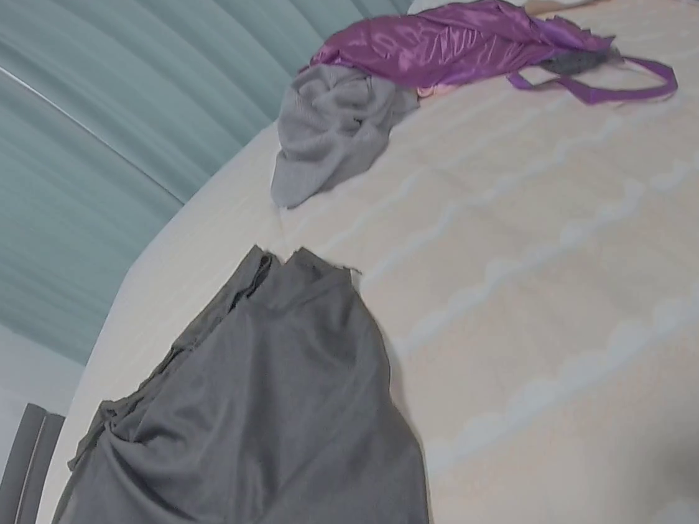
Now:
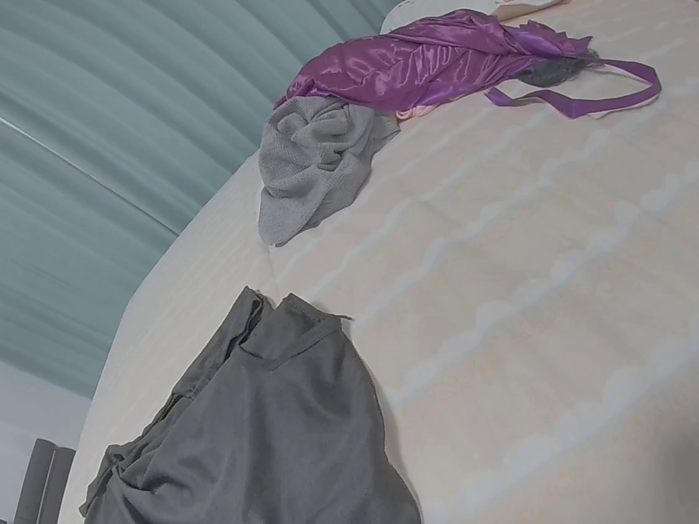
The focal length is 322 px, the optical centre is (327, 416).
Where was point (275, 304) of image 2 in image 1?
[283, 260]
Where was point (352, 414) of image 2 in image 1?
[357, 360]
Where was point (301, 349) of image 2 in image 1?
[309, 298]
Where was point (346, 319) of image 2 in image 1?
[355, 272]
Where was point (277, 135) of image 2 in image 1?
[298, 99]
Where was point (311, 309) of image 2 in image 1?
[321, 262]
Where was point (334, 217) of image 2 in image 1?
[349, 182]
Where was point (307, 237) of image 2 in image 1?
[320, 200]
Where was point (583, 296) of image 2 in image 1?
[590, 257]
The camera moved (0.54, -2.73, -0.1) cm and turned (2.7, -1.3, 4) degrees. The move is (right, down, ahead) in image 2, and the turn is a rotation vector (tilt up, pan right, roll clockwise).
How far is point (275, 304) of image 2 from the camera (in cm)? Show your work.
Same point in image 1: (283, 260)
Lens distortion: too large to triangulate
Depth: about 33.5 cm
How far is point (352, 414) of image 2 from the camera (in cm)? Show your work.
Same point in image 1: (357, 360)
Lens distortion: small
With the camera's turn undone = (357, 360) rotated by (-2.7, 1.3, -4) degrees = (361, 373)
Disparity in y = 373 - 414 = -41 px
Pixels from centre = 373 - 416 = -43 px
Depth = (focal length * move down - pixels from centre * move ahead) / disparity = (322 * (-2.73) - (-43) * (-0.1)) / (-41) = (-879.06 - 4.3) / (-41) = -883.36 / (-41) = 21.5 cm
